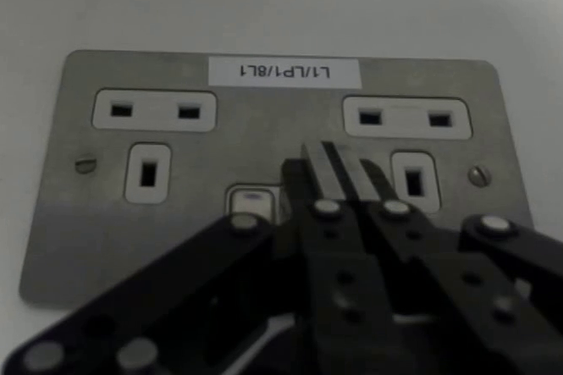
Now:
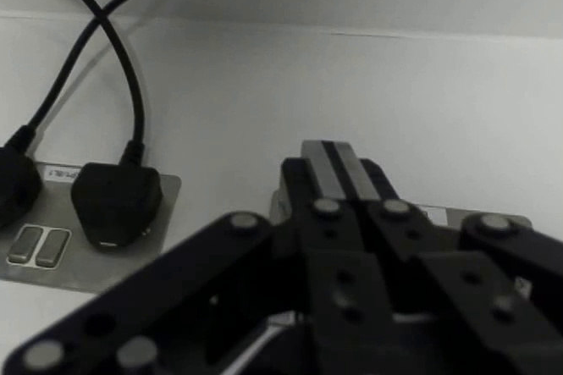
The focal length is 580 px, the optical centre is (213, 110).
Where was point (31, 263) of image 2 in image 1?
out of view
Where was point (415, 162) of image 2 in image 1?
out of view
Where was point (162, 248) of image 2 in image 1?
out of view
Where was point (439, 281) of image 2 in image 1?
on the gripper
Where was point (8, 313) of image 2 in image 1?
out of view
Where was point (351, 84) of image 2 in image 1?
out of view
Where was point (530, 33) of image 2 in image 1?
out of view
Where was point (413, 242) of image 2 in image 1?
on the gripper
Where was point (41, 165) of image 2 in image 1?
out of view
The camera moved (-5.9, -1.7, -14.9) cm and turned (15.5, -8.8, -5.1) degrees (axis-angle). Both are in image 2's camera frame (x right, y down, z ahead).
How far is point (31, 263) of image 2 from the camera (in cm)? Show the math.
Same point in image 1: out of view, so can't triangulate
Depth ≈ 33.6 cm
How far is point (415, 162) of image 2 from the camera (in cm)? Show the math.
Same point in image 1: out of view, so can't triangulate
Depth ≈ 36.5 cm
